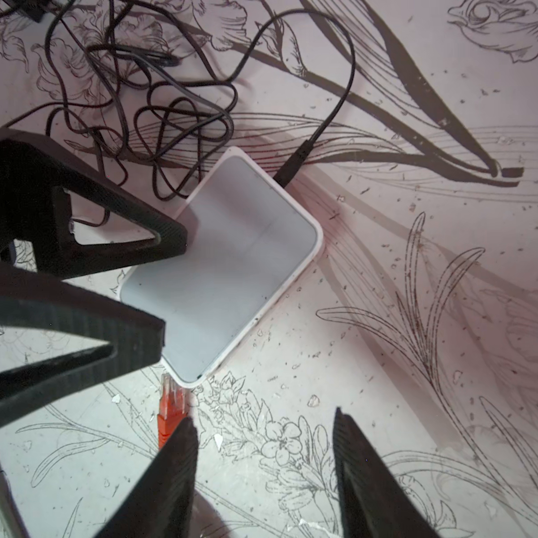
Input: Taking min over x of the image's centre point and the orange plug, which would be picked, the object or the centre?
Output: The object
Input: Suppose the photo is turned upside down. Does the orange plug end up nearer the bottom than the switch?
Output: No
